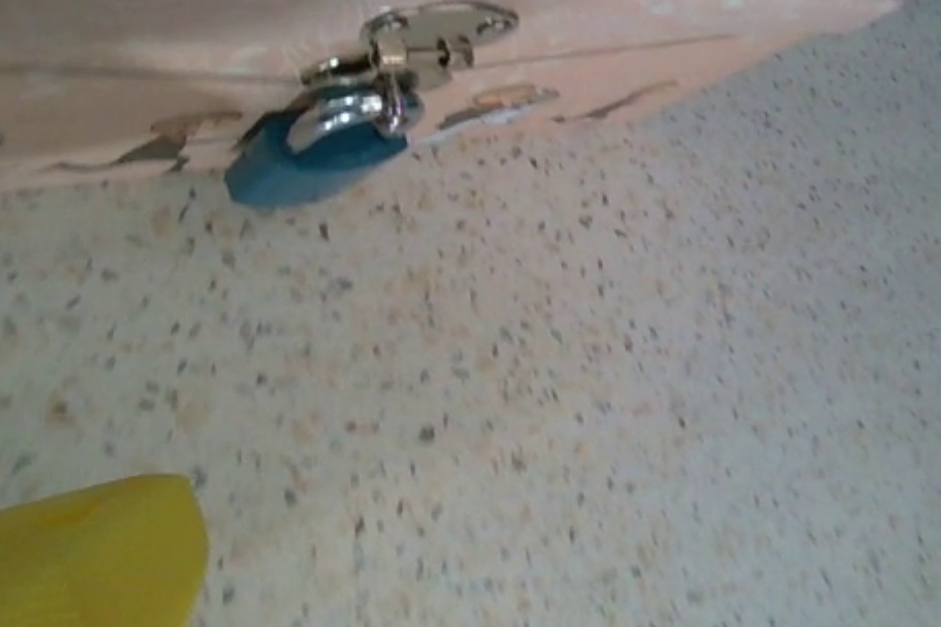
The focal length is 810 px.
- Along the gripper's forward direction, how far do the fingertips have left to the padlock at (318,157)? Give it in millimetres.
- 52 mm
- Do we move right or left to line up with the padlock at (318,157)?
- left
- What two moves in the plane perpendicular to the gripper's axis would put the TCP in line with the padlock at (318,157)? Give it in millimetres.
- left by 45 mm / up by 24 mm
